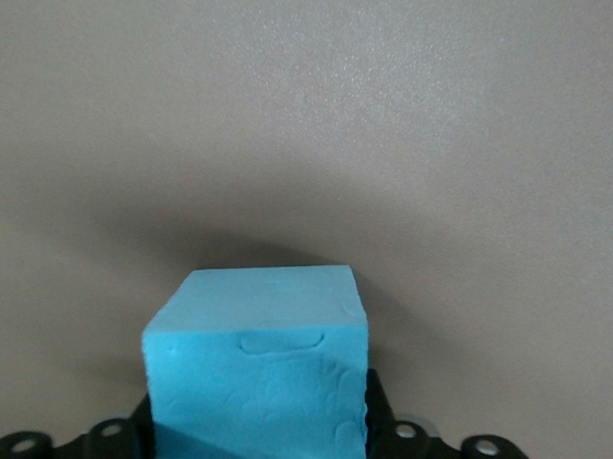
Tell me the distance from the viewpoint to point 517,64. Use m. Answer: 0.150
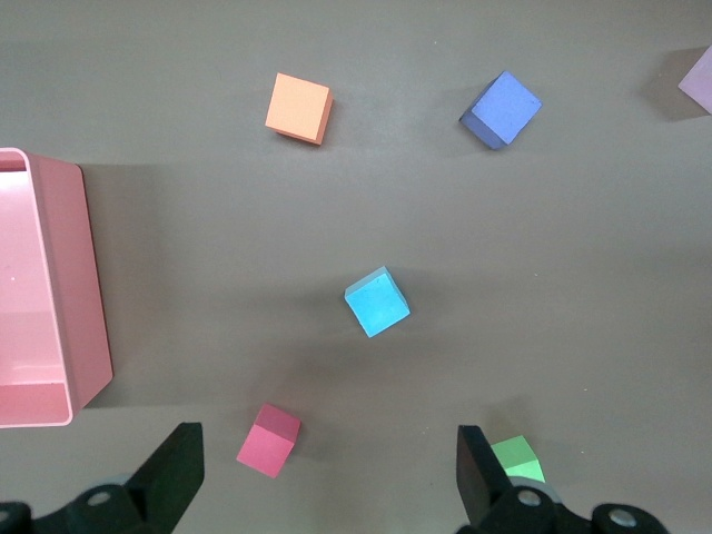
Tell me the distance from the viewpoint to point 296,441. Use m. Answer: 0.623
